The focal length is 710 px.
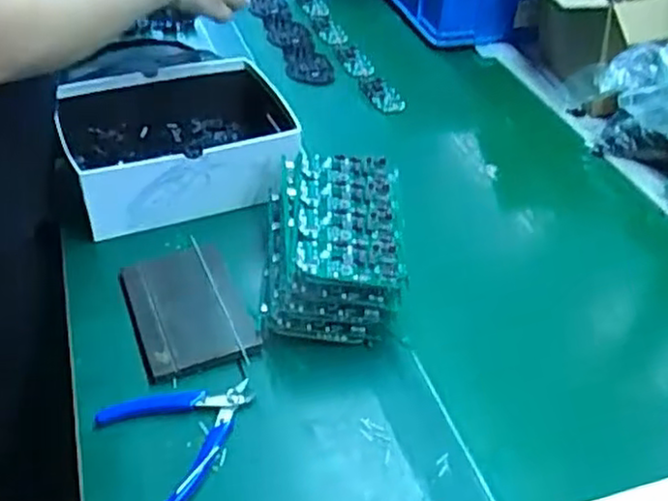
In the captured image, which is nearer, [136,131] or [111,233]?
[111,233]

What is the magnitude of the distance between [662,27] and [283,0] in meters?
0.65

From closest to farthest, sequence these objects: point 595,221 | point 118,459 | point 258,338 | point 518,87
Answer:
point 118,459, point 258,338, point 595,221, point 518,87

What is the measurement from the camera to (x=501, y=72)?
117.7 cm

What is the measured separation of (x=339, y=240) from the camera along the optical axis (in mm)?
640

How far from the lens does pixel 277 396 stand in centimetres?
60.8

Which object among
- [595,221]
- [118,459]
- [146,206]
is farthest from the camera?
[595,221]

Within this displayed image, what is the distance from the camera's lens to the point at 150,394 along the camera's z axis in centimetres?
60.0

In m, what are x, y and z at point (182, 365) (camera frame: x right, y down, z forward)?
(-0.134, 0.101, 0.623)

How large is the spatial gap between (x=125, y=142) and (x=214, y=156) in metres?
0.18

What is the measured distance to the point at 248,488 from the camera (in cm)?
54.2

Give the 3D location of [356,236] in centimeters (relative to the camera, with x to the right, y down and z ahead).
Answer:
(2.1, -1.3, 65.0)

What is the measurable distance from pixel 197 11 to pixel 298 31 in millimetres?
494

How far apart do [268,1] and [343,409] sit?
3.017 feet

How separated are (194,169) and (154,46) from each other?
35.2cm

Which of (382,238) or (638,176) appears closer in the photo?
(382,238)

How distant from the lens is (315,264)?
613 mm

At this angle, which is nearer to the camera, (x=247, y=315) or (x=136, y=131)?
(x=247, y=315)

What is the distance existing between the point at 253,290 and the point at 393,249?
0.477 feet

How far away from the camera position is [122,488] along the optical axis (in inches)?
21.14

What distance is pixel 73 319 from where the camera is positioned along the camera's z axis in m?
0.67

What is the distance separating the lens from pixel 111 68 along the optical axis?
2.975 ft

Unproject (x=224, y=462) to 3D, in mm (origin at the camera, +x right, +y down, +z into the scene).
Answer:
(-87, 168, 557)
